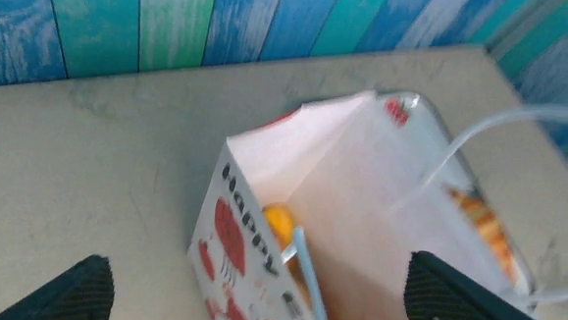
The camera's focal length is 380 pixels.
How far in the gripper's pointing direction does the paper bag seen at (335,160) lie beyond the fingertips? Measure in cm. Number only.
19.9
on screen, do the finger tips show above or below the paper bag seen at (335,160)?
below
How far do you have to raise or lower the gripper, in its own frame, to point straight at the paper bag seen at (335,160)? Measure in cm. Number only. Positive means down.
8.2
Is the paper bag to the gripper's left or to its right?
right
